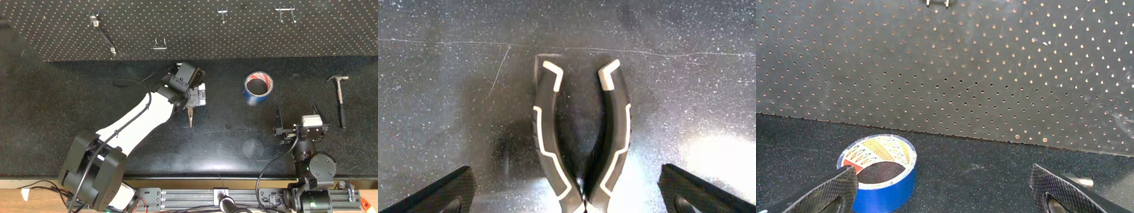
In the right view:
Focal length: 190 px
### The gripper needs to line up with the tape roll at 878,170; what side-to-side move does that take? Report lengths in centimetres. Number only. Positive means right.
-9.6

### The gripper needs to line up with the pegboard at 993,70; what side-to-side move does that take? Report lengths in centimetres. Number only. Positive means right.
+7.6

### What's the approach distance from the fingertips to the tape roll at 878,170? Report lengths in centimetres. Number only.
12.8

